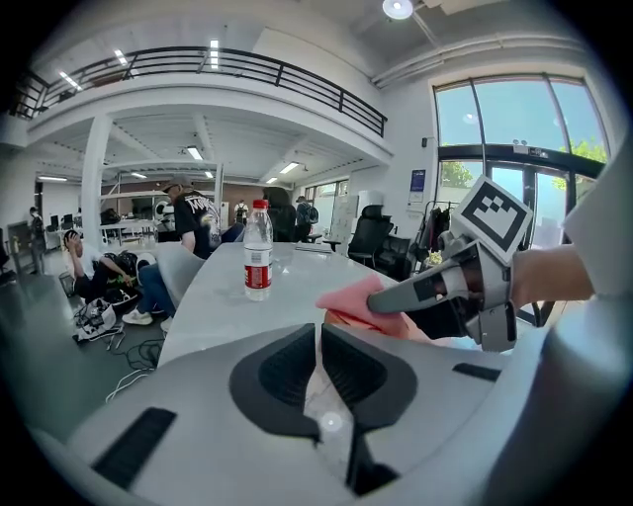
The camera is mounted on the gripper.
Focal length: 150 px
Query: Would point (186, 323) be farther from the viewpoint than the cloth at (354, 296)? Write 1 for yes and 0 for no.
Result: 1
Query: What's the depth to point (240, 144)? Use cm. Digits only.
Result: 288.1
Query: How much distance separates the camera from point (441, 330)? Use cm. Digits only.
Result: 13.3
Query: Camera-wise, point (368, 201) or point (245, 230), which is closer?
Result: point (245, 230)
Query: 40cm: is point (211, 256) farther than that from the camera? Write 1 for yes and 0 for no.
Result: 1
